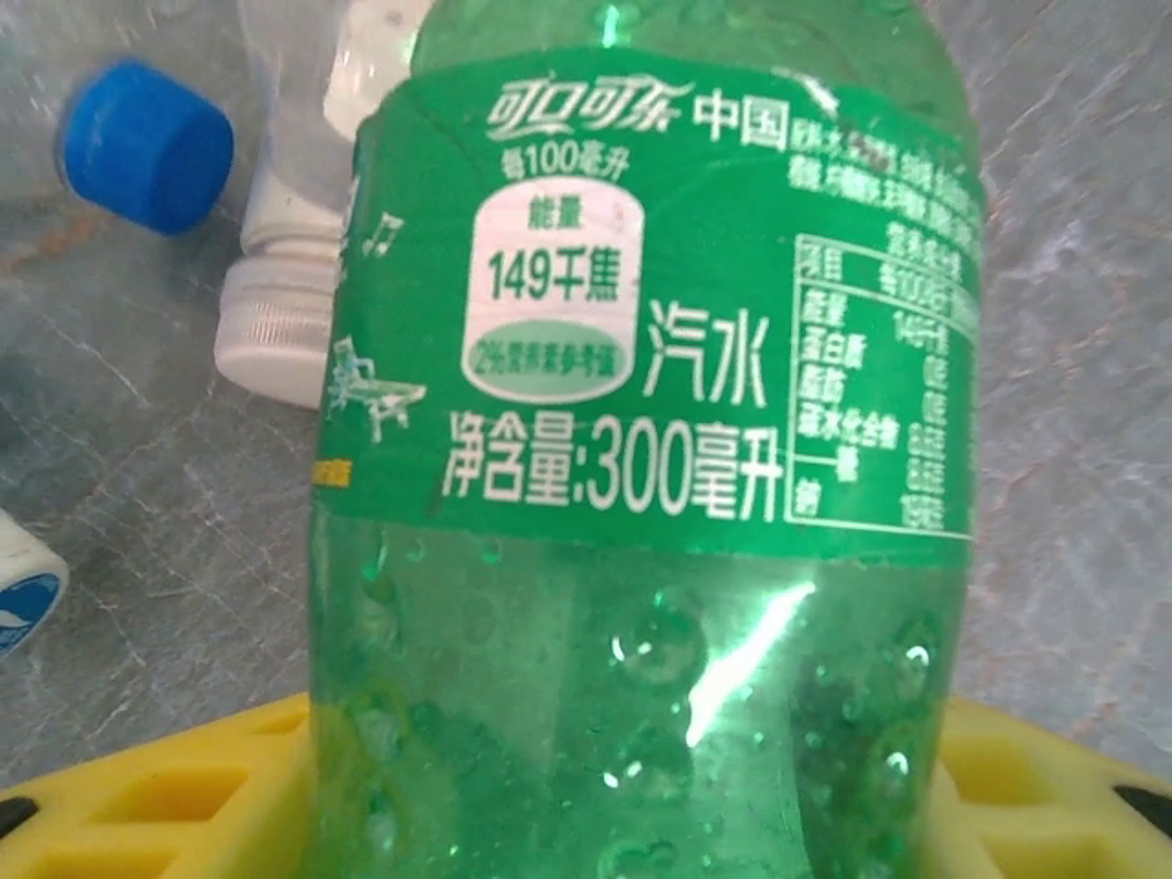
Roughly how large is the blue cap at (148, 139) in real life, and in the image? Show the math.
True size ≈ 2.9 cm
Opposite edges: (113, 211), (176, 83)
Size in the image = sqrt((176 - 113)^2 + (211 - 83)^2) = 143 px
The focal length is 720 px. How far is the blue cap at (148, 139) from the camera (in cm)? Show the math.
Depth = focal length * true size / size in the image = 720 * 2.9 / 143 = 14.6 cm
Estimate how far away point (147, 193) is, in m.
0.14
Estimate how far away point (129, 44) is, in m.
0.18
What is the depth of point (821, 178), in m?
0.06
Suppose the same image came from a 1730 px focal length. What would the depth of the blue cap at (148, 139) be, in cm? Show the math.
Depth = focal length * true size / size in the image = 1730 * 2.9 / 143 = 35.1 cm
